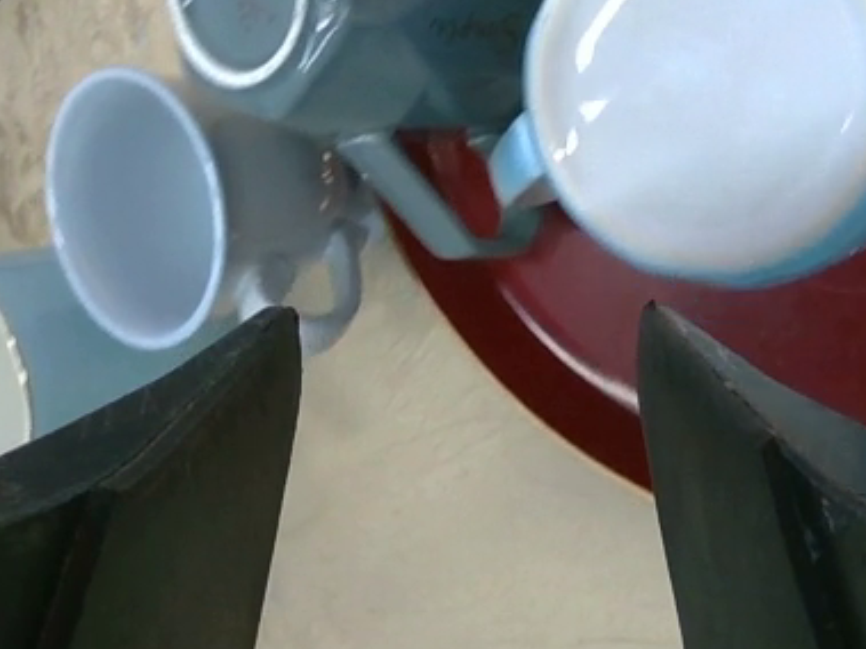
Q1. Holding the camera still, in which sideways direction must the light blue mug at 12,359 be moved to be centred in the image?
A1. right

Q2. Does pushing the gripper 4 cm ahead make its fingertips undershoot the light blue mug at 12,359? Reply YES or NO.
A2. YES

